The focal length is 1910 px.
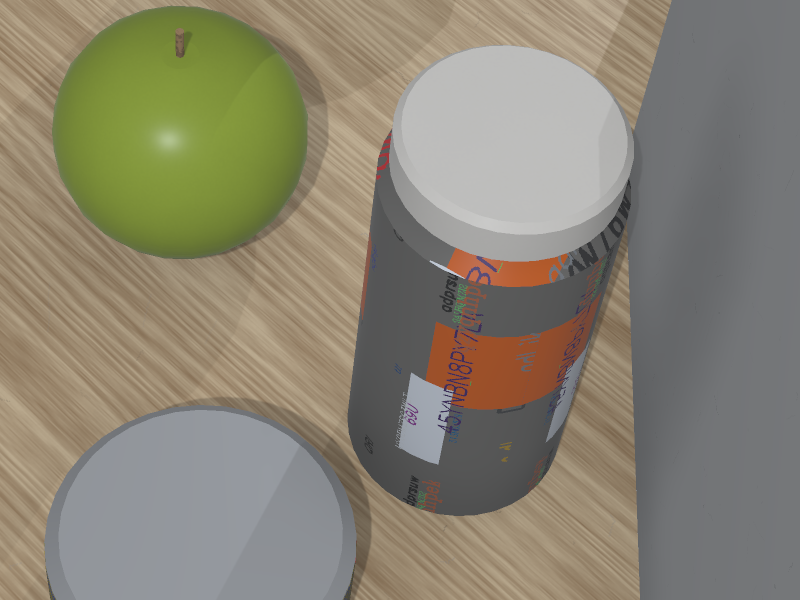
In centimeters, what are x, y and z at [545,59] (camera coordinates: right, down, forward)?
(3.7, -6.0, 48.1)

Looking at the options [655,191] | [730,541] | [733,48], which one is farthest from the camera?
[655,191]

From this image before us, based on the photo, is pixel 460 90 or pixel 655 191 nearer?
pixel 460 90

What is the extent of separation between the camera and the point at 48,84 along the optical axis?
649mm

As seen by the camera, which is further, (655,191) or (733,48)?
(655,191)

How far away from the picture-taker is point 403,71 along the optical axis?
666mm

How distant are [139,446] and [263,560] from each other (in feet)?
0.162

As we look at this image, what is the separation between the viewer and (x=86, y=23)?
666mm

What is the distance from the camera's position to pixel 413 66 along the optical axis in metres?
0.668

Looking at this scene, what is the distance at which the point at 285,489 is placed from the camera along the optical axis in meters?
0.530

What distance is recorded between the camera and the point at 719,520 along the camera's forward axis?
463 mm

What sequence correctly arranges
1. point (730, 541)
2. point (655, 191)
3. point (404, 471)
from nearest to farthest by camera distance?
point (730, 541)
point (404, 471)
point (655, 191)

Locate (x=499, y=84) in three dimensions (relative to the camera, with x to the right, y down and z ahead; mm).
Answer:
(25, -53, 475)

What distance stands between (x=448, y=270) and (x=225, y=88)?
0.129 m

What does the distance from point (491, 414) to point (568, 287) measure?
5.7 cm

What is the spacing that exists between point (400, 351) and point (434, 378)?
0.038 feet

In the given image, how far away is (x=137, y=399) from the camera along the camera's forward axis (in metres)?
0.583

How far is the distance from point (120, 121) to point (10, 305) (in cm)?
7.7

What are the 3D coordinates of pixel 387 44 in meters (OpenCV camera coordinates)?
(-0.004, -0.090, 0.672)

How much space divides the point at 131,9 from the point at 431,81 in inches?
8.97

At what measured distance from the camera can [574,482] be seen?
579 mm

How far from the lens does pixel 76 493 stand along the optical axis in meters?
0.524
